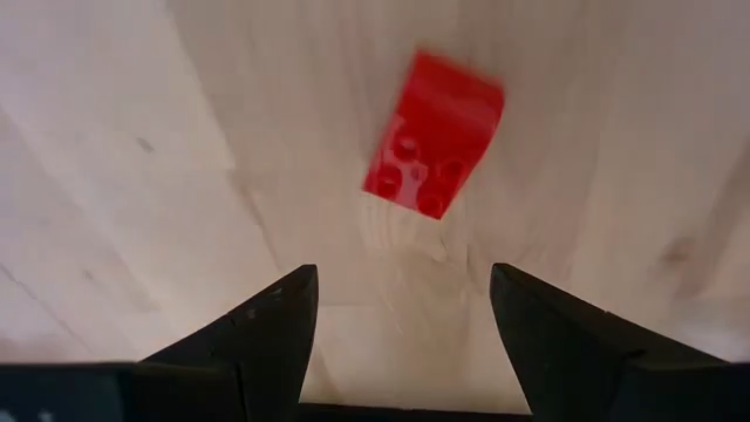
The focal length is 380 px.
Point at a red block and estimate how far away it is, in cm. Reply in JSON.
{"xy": [449, 110], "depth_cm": 11.8}
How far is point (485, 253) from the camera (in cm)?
17.1
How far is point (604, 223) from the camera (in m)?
0.154
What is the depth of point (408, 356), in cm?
22.8
